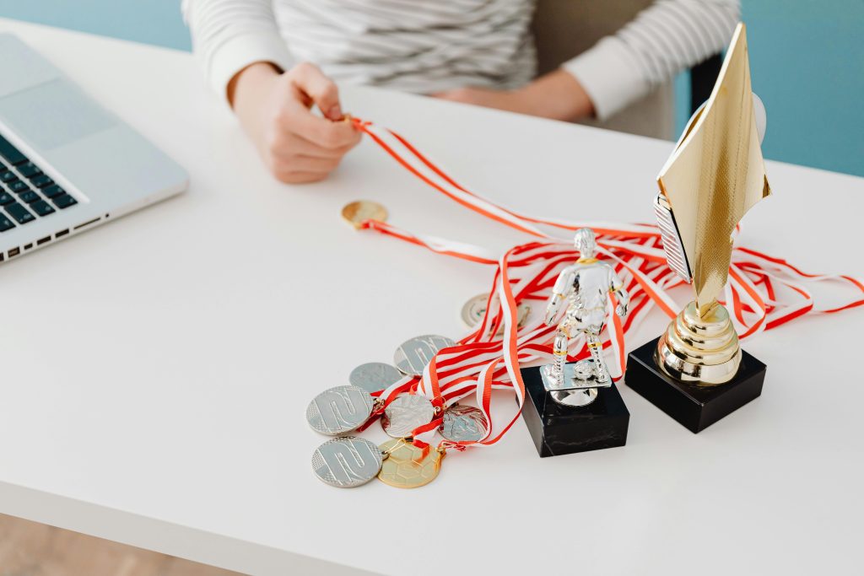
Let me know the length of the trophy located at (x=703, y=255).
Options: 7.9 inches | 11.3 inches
11.3 inches
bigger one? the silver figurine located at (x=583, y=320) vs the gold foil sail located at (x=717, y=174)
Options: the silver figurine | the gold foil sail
the gold foil sail
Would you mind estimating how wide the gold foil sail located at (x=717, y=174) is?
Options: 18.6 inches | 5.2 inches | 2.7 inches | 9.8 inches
2.7 inches
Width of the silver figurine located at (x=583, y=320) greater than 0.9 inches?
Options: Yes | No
Yes
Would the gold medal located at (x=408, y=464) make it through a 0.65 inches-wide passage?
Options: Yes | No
No
